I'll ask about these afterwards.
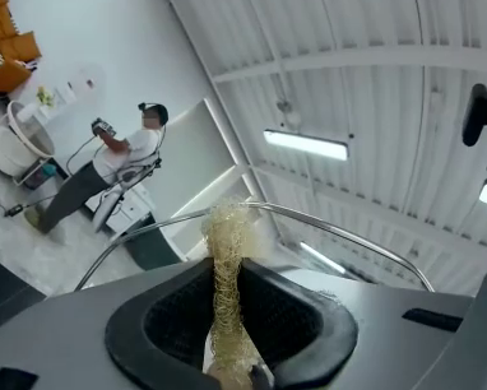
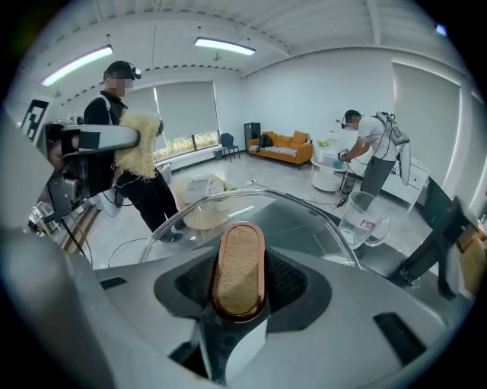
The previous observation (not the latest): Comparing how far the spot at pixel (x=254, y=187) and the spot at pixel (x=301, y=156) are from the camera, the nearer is the spot at pixel (x=301, y=156).
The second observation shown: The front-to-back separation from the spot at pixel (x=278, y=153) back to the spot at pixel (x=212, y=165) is 1.7ft.
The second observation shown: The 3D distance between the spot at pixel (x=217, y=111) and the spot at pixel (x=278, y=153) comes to 7.7ft.
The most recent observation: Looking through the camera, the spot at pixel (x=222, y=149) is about 11.7ft away.
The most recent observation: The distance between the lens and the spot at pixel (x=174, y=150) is 10.0ft.
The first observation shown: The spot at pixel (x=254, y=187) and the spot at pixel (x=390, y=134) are 10.4ft apart.
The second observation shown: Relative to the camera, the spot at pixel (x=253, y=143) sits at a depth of 10.6ft.
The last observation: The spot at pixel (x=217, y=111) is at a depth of 10.2ft.
